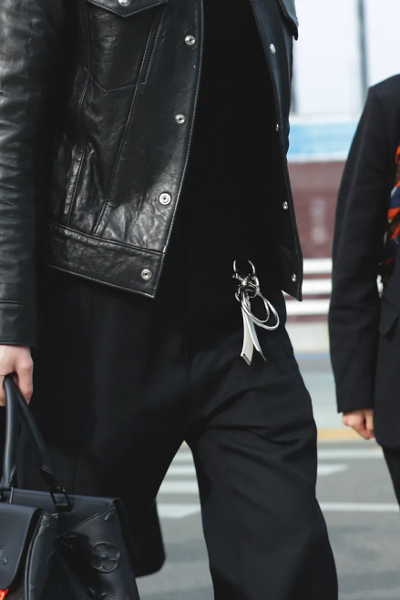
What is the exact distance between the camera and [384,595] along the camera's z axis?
16052mm

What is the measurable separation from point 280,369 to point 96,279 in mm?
424

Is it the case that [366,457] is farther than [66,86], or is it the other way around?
[366,457]

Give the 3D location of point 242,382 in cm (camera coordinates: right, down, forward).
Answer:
(7, 14, 653)

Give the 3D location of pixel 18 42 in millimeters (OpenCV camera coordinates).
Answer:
(-303, -430, 6381)

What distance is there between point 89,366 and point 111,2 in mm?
612

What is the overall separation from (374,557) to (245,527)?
11.4m

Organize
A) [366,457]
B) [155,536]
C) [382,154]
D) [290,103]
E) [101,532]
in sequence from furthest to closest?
1. [366,457]
2. [155,536]
3. [382,154]
4. [290,103]
5. [101,532]

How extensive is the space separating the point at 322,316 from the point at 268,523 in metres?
42.5

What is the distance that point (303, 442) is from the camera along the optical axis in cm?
659

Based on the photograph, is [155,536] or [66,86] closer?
[66,86]

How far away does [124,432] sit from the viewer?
21.1ft

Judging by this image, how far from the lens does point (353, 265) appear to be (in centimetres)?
1005

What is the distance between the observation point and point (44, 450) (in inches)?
237

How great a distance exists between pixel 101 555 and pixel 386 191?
4.16 meters

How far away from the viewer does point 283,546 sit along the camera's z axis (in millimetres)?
6415

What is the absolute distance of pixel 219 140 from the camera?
6540mm

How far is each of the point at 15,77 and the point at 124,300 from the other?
0.41m

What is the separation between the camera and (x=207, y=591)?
54.6 feet

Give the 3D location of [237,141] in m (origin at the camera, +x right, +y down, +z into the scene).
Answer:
(0.06, -0.27, 6.60)

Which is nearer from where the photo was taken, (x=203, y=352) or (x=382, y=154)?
(x=203, y=352)

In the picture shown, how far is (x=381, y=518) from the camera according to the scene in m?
20.3

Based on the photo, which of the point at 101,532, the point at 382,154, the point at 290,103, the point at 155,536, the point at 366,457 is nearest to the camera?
the point at 101,532
